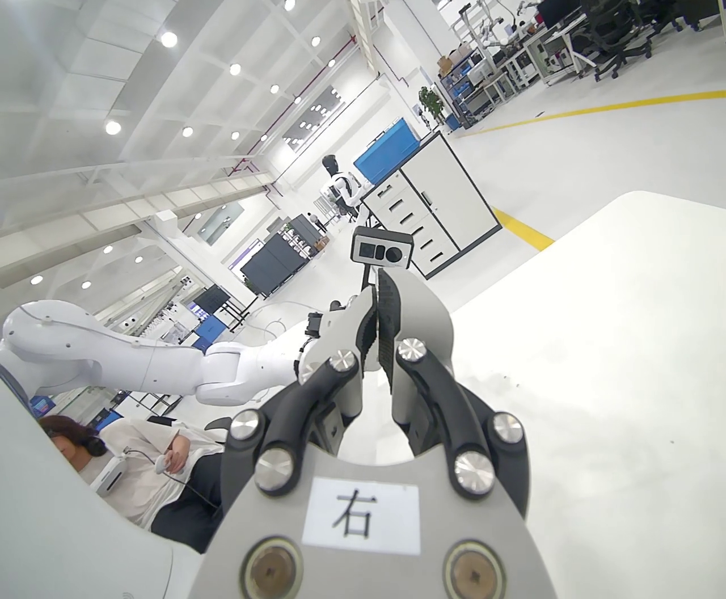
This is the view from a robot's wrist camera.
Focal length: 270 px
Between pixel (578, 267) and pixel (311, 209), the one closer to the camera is pixel (578, 267).
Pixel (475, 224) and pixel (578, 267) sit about 1.99 meters from each other.
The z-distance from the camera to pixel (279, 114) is 6.38 meters.
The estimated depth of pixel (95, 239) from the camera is 4.29 meters.
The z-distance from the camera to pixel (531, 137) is 3.36 meters.
